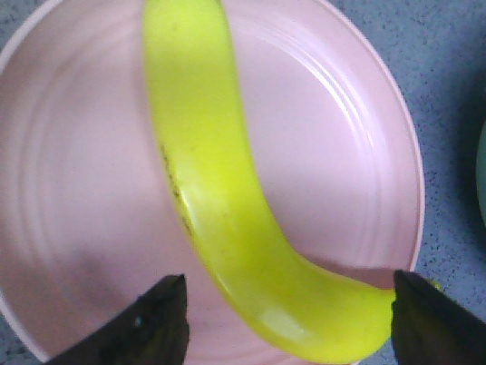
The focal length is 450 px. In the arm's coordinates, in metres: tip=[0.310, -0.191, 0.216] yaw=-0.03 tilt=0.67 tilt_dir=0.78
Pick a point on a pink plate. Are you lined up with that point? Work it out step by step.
Pink plate: pixel (92, 233)
Going straight down, the gripper lands at: (185, 292)
Gap right in the image ≈ -0.039 m
Gap up in the image ≈ 0.024 m
Image right, in the arm's axes = (cos(yaw), sin(yaw)) = (cos(-0.03), sin(-0.03)) = (1.000, -0.030)
Image up, in the arm's axes = (-sin(yaw), cos(yaw)) = (0.030, 1.000)
Move = gap right × image right + gap up × image up = -0.039 × (1.000, -0.030) + 0.024 × (0.030, 1.000) = (-0.038, 0.025) m
New position = tip + move = (0.310, -0.191) + (-0.038, 0.025) = (0.272, -0.166) m
Length of the move = √((-0.038)² + 0.025²) = 0.045 m
Lined up (within 0.02 m)? 0.045 ≥ 0.02, so no
